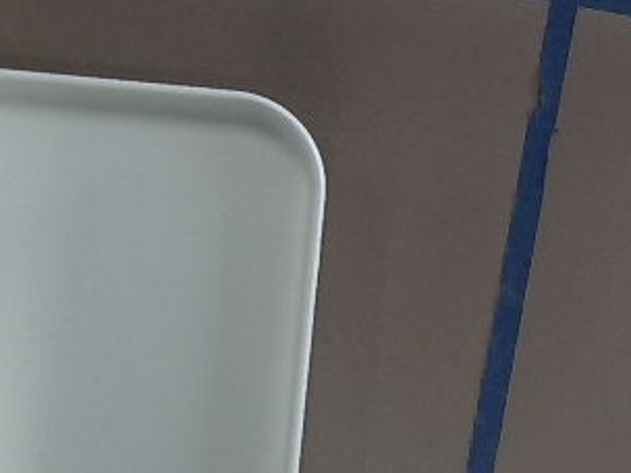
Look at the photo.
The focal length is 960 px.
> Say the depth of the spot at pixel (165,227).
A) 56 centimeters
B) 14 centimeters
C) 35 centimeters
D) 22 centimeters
C
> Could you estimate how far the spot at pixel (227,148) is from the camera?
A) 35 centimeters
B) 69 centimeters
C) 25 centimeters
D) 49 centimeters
A
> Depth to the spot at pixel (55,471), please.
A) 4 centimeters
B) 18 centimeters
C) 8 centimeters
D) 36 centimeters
D
